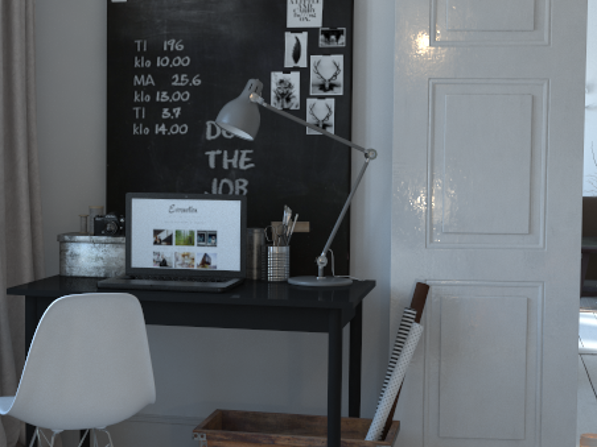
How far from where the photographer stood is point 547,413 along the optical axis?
425 centimetres

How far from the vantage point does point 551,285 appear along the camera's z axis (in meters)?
4.23

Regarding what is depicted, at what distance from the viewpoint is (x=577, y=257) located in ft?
13.8

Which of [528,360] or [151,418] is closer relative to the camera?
[528,360]

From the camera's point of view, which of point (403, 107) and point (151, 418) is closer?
point (403, 107)

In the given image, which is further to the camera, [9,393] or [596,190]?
[596,190]

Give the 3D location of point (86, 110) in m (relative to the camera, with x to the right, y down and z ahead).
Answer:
(-0.84, -0.45, 4.58)

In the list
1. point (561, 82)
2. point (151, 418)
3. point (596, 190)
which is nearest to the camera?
point (561, 82)

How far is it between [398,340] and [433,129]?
0.76 meters

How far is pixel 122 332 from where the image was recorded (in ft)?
10.9

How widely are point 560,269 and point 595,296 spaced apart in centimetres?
561

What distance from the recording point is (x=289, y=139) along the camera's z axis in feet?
14.4

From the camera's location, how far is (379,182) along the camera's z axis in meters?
4.40

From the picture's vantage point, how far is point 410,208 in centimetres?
422

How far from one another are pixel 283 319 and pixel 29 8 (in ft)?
5.42

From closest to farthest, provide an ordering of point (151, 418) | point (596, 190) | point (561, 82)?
point (561, 82), point (151, 418), point (596, 190)

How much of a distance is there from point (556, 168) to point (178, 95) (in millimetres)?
1418

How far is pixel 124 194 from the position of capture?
14.8ft

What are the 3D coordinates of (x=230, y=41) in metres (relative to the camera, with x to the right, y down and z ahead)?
(-0.26, -0.69, 4.41)

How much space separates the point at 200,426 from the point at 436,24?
5.37ft

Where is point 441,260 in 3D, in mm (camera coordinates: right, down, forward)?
(509, 132, 4225)

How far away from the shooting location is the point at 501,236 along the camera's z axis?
4224 mm

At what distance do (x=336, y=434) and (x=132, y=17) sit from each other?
5.91ft
